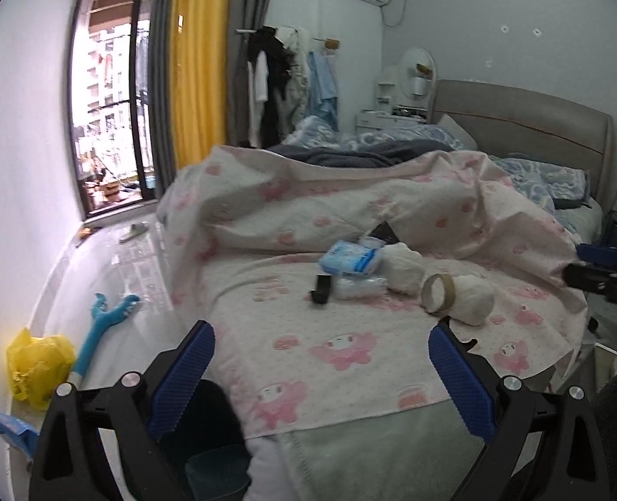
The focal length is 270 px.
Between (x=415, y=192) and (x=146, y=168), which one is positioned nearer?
(x=415, y=192)

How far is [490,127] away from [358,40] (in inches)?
63.23

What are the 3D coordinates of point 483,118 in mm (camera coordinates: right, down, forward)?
(1275, -974, 1502)

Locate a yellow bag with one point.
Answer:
[37,362]

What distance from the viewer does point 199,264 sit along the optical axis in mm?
468

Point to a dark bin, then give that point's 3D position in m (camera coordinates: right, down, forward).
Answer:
(208, 436), at (-0.234, 0.424, 0.480)

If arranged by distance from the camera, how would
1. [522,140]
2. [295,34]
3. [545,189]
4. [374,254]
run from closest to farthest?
1. [374,254]
2. [545,189]
3. [522,140]
4. [295,34]

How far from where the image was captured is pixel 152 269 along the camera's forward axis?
47.65 inches

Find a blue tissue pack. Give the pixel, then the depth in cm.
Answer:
(348, 261), 34.5 cm

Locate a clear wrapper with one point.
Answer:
[359, 287]

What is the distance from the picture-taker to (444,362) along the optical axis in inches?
3.68

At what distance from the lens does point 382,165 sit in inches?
22.29

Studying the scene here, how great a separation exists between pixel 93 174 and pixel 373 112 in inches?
115.51

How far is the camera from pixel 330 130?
2.739 ft

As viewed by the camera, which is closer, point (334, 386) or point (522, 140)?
point (334, 386)

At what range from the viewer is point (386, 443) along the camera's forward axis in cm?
18.1

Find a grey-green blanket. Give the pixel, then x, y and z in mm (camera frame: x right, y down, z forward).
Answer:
(388, 454), at (65, 172, 173)

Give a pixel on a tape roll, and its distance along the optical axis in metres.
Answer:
(438,293), 0.309 metres

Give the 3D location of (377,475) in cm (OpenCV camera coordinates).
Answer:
(5.5, 18.6, 16.0)

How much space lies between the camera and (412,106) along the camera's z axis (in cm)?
211.5

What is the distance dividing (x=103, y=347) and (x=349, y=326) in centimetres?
97.8

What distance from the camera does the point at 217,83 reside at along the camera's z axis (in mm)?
1638

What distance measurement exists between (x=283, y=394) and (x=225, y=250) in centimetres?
30.7
